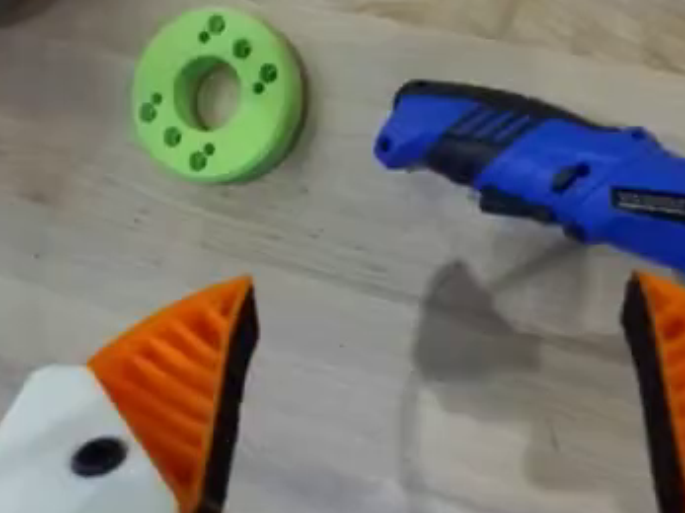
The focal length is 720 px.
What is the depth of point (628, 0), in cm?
33.4
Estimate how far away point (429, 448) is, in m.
0.357
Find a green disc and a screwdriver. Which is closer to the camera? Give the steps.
Green disc: at (214, 38), depth ≈ 35.8 cm
Screwdriver: at (573, 174), depth ≈ 28.9 cm
Depths: 28.9 < 35.8
Closer: screwdriver
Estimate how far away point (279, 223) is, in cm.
37.3
